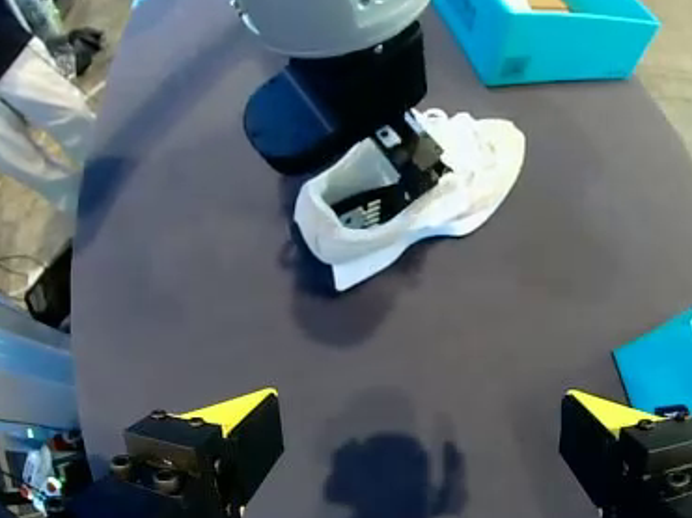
* **nearer item, point (599, 75) vs point (668, 56):** point (599, 75)
* **lens-to-point (618, 190) distance (centimetres):** 43.6
* **depth reading for point (168, 248) (centimetres):** 45.9
* **point (194, 144) depth estimate (centimetres):** 51.6
* **point (185, 118) observed depth (centimetres):** 53.9
